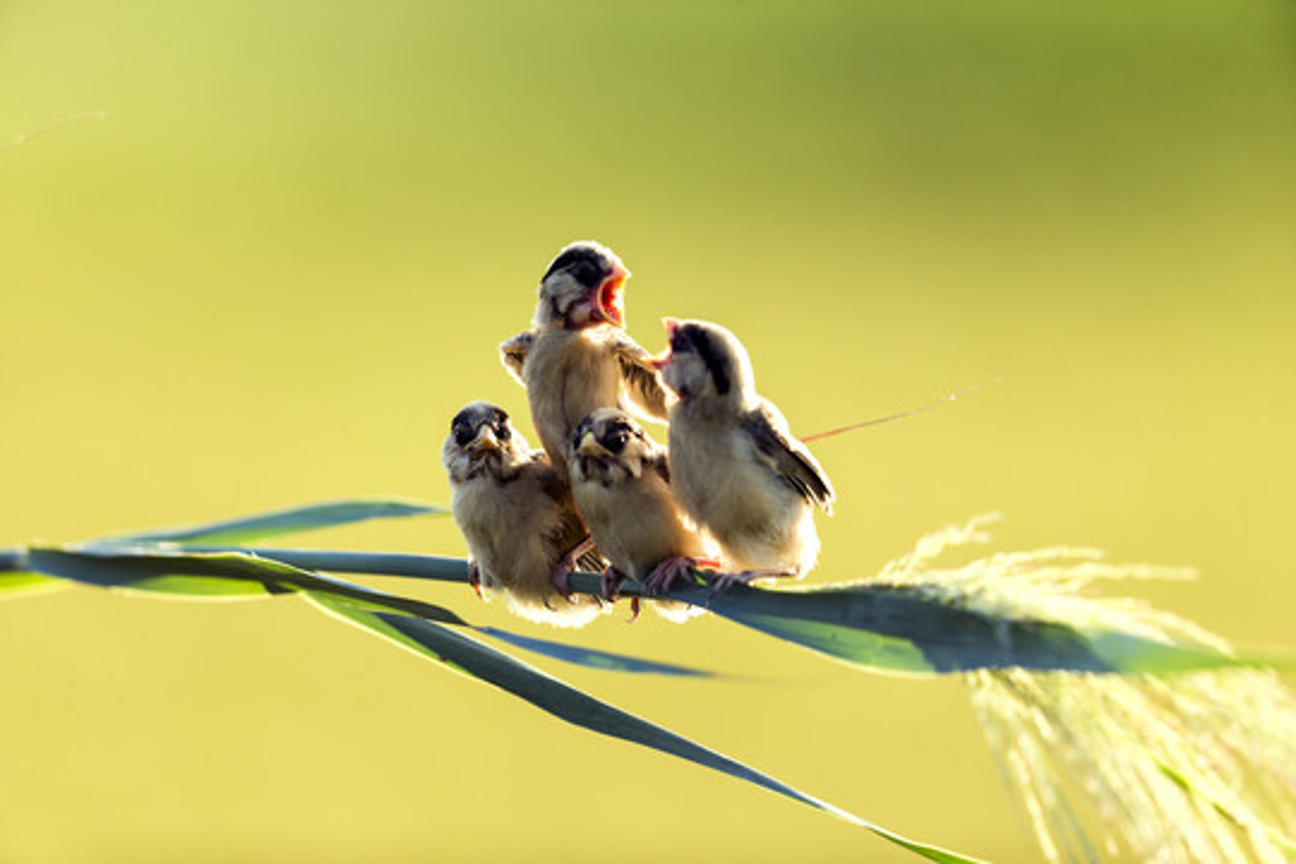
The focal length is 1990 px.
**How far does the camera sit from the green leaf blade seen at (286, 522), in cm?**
About 65.1 centimeters

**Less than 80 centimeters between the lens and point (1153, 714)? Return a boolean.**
True

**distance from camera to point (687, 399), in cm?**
About 58.1 centimeters

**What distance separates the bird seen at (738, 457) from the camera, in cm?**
About 57.3 centimeters

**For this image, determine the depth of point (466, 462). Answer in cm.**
About 64.1 centimeters

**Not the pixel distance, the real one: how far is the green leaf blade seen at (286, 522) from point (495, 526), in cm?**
About 8.6 centimeters

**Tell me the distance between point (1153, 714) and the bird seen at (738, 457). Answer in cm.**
About 17.5 centimeters

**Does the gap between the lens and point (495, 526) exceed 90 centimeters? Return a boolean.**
False

